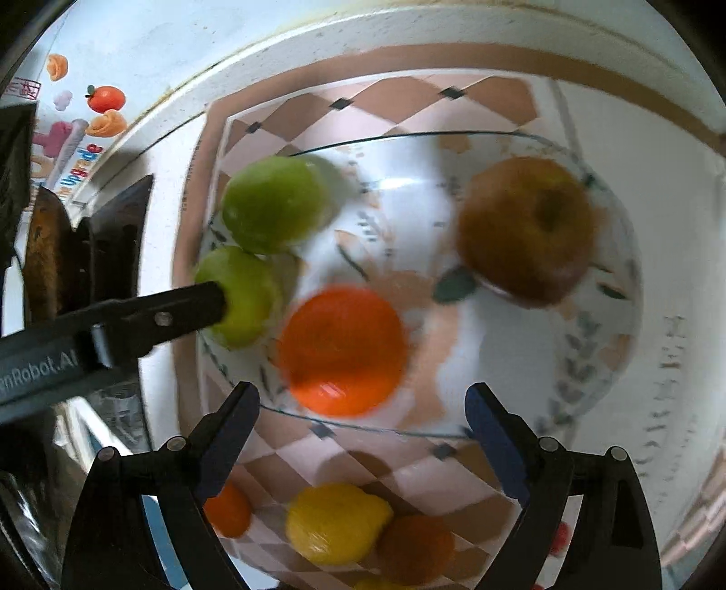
Q: Which is the far one, the surface at (x=428, y=241) or the surface at (x=353, y=431)?
Options: the surface at (x=353, y=431) | the surface at (x=428, y=241)
A: the surface at (x=353, y=431)
Q: Okay, the surface at (x=330, y=253) versus the surface at (x=165, y=303): which one's closer to the camera?
Options: the surface at (x=165, y=303) | the surface at (x=330, y=253)
A: the surface at (x=165, y=303)
Q: camera to the surface at (x=500, y=313) distance pls
Options: 5.4in | 2.5in
A: 5.4in
Q: Is the surface at (x=281, y=302) or is the surface at (x=201, y=269) the farther one from the camera?
Options: the surface at (x=201, y=269) | the surface at (x=281, y=302)
A: the surface at (x=281, y=302)
Q: Kindly provide the distance between the surface at (x=428, y=241) and the surface at (x=500, y=313).
Options: 2.2in | 4.0in | 13.3in | 7.3in
A: 2.2in
